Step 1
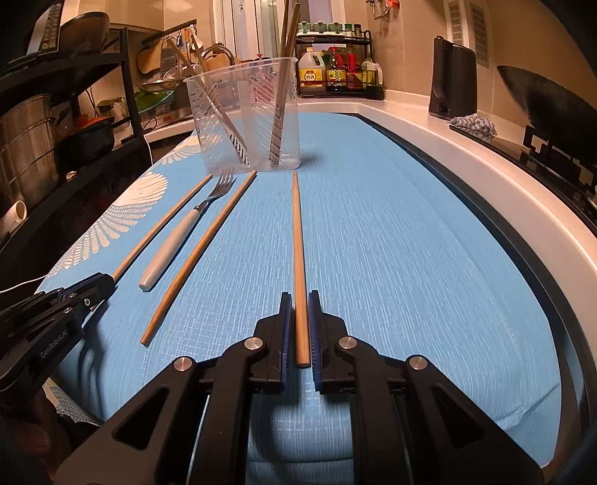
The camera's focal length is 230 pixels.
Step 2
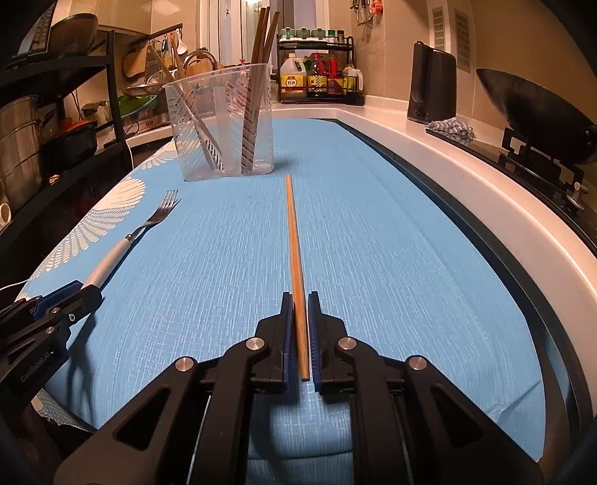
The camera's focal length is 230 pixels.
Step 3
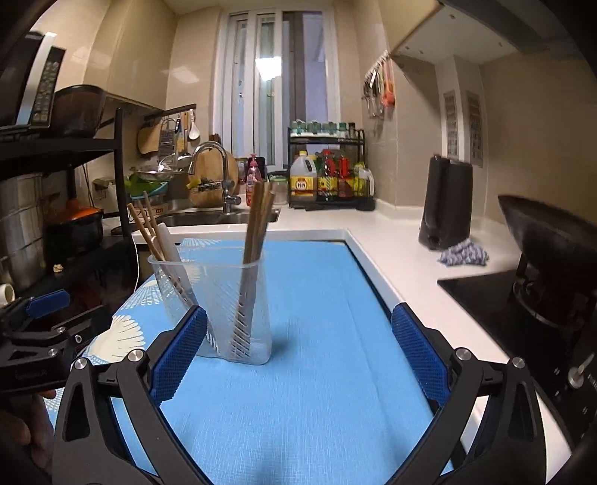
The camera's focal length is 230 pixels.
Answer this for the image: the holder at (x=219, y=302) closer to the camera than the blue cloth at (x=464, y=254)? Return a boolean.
True

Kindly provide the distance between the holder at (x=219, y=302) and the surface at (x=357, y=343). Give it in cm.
21.0

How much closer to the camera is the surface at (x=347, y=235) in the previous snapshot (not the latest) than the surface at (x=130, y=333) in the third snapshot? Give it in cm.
11.6

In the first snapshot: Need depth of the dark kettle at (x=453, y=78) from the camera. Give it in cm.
37.3

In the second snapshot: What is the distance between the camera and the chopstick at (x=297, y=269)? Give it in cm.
15.7

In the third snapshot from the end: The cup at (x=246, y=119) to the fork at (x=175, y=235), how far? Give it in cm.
18.2

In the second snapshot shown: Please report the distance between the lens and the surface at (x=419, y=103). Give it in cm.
48.1

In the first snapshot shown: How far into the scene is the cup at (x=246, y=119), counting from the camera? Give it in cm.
26.6

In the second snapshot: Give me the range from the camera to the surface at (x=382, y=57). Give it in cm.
65.2

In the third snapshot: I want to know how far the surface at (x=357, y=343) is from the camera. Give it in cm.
31.8

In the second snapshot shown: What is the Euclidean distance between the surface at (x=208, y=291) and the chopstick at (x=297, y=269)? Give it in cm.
6.3

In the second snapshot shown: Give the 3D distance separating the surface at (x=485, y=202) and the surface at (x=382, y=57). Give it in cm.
88.6

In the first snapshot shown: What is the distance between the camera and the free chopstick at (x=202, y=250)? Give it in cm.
17.5

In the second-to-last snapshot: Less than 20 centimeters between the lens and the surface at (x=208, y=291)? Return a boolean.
True

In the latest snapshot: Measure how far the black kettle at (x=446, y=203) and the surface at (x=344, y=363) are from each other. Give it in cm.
44.4

